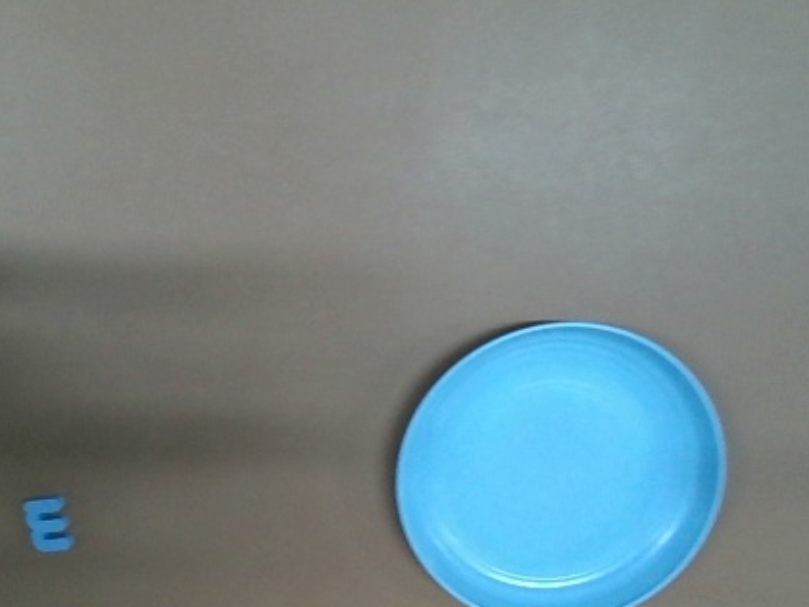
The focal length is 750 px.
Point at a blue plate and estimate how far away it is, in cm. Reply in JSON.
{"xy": [563, 477], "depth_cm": 46.8}
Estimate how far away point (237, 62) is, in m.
0.411
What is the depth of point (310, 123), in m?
0.419
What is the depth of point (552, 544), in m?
0.478
